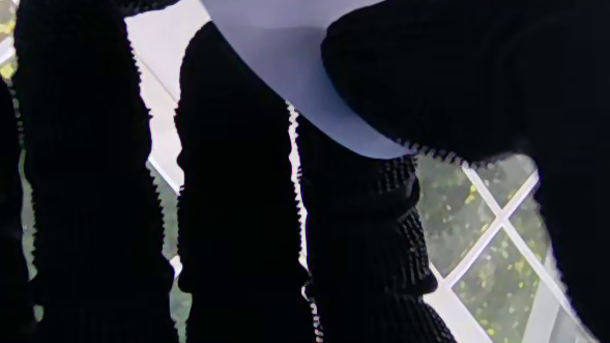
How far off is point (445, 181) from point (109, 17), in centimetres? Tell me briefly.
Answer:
The actual distance between point (109, 17) and point (445, 181) is close to 49.0 centimetres.
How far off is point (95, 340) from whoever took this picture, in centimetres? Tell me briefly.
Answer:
The depth of point (95, 340) is 8.8 centimetres.
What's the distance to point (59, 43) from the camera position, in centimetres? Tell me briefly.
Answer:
Measured from the camera, point (59, 43) is 8.3 centimetres away.
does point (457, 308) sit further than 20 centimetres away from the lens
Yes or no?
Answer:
yes
